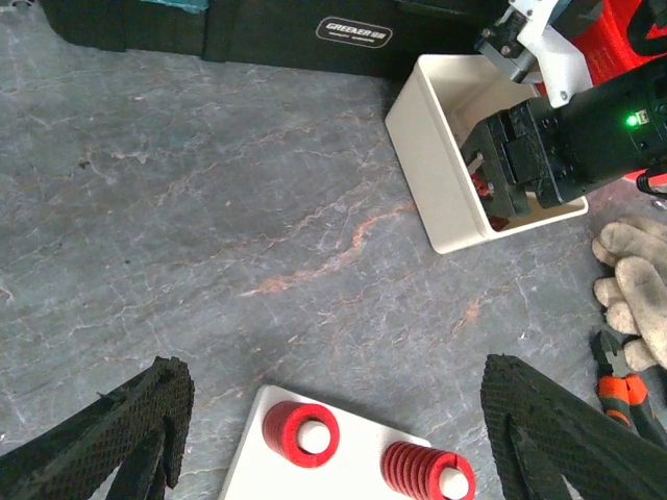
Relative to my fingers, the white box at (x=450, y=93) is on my right.
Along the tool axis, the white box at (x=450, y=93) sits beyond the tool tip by 315mm.
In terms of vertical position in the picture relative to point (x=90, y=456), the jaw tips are further up.
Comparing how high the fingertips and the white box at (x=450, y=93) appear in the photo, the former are lower.
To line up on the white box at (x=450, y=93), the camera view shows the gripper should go up.
